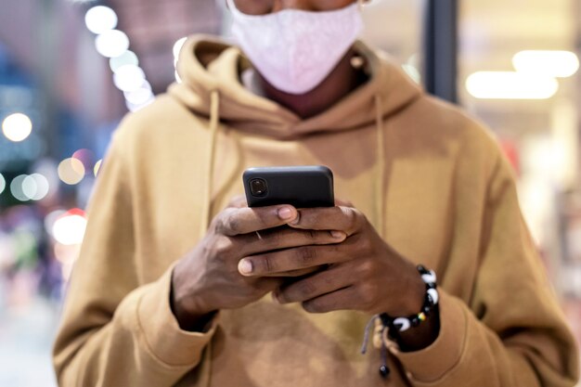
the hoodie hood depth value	1158 mm
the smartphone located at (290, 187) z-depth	941 mm
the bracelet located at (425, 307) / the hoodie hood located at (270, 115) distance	255 mm
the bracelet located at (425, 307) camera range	1046 mm
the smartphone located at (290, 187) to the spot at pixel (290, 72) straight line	233 mm
